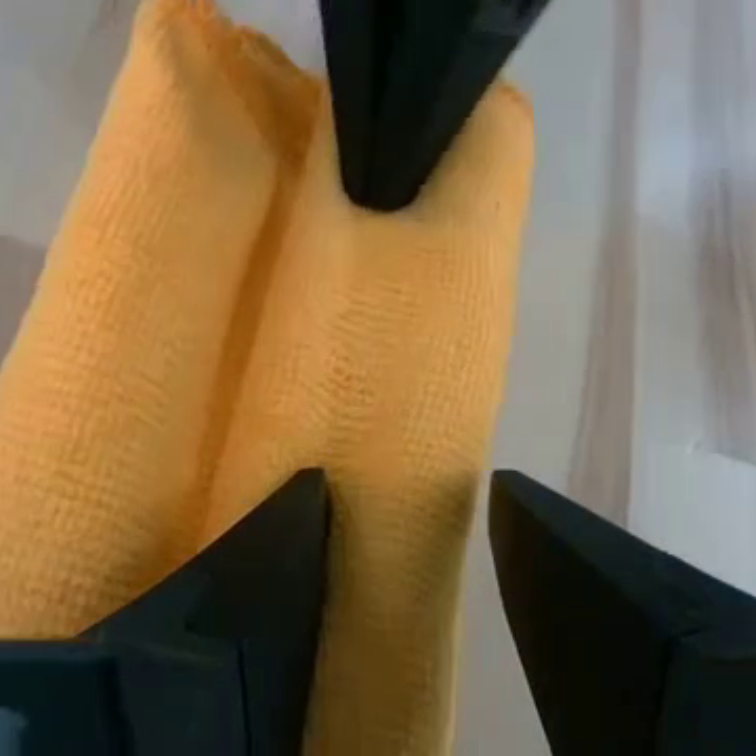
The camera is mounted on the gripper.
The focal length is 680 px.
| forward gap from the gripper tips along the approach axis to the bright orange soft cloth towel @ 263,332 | 0.023 m. |
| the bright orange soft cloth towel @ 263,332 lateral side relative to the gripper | Left. |
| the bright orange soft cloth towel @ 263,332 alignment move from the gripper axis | Left: 0.024 m / up: 0.022 m. |
